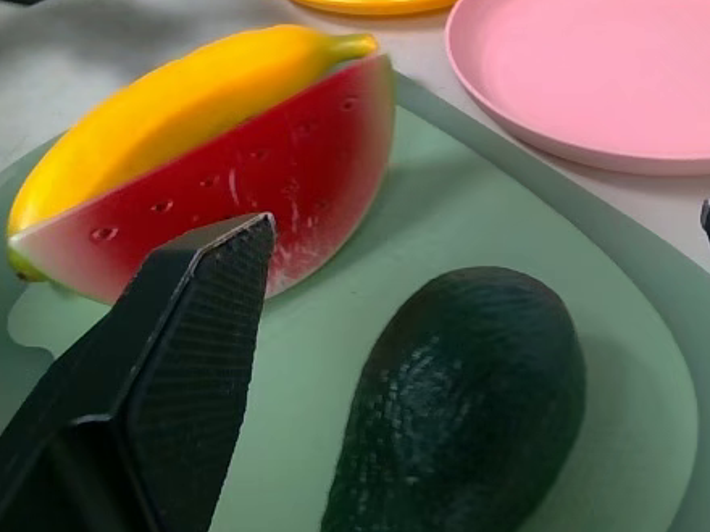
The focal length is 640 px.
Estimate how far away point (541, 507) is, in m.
0.161
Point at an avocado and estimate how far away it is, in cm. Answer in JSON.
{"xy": [455, 424], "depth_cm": 14.0}
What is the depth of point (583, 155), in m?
0.252
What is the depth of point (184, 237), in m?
0.085
